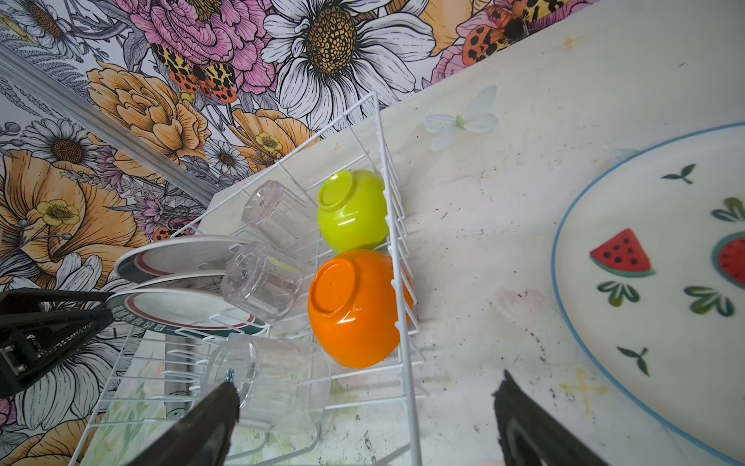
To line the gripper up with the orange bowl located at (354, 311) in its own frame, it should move 1 cm to the left and 6 cm down.
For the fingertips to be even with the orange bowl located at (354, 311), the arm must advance 12 cm.
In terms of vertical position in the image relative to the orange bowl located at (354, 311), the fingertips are further down.
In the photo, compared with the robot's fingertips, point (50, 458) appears lower.
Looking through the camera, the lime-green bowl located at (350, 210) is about 30 cm away.
